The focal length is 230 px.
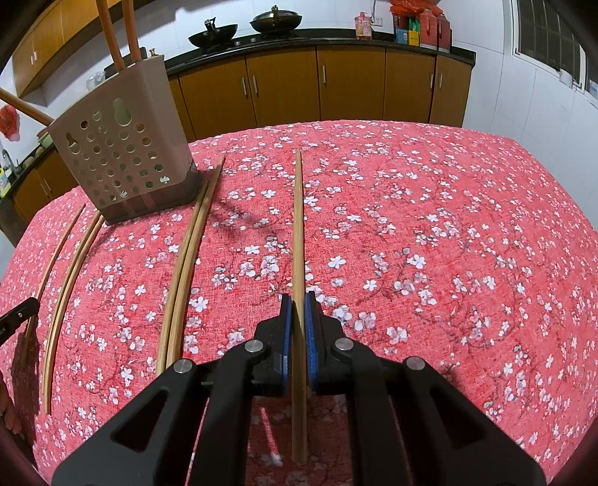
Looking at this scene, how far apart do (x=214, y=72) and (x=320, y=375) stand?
134.0 centimetres

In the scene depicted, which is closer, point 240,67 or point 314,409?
point 314,409

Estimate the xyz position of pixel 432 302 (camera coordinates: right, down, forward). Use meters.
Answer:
(0.082, 0.036, 0.121)

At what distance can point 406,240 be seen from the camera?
15.3cm

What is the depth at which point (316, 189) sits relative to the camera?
0.653 ft

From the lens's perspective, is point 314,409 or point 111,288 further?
point 111,288

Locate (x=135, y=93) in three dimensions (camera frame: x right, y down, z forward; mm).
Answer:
(-122, -111, 112)

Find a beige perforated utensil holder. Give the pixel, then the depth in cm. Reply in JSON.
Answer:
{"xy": [120, 150], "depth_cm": 14.4}

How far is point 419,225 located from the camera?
6.38 inches

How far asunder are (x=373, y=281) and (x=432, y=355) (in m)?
0.059

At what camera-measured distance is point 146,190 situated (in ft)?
0.604

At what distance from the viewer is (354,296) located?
0.427ft

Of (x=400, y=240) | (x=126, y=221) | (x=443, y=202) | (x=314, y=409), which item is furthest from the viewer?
(x=126, y=221)

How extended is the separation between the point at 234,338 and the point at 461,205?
0.216 meters

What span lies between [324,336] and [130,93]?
0.665ft

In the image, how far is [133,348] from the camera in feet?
0.369

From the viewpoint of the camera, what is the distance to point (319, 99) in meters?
1.136

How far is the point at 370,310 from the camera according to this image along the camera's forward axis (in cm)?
12.3
